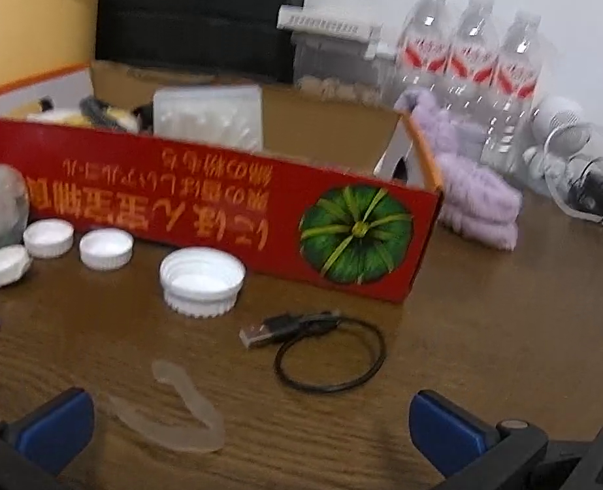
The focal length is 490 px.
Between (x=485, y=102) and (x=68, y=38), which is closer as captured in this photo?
(x=68, y=38)

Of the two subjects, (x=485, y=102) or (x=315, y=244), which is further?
(x=485, y=102)

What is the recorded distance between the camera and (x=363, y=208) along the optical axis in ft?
0.807

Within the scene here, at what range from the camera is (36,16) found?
0.401 m

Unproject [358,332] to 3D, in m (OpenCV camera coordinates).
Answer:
(0.029, 0.043, 0.241)

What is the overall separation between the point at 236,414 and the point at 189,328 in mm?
55

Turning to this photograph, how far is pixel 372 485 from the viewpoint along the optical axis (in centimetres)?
16.0

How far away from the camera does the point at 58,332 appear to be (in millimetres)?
197

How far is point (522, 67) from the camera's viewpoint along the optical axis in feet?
1.783

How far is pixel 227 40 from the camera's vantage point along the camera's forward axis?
53.0 centimetres

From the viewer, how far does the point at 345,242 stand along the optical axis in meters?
0.256

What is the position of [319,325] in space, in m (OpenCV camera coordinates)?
(0.009, 0.038, 0.232)

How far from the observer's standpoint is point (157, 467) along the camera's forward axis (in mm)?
149

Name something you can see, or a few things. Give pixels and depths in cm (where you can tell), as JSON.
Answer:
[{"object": "curved translucent strip", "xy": [198, 437], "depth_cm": 16.4}, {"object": "looped black USB cable", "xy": [318, 346]}]

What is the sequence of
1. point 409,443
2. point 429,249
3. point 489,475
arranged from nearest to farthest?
point 489,475
point 409,443
point 429,249

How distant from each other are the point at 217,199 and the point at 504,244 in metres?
0.242

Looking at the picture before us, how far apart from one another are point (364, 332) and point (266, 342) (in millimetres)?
54

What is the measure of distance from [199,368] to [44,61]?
1.319 feet
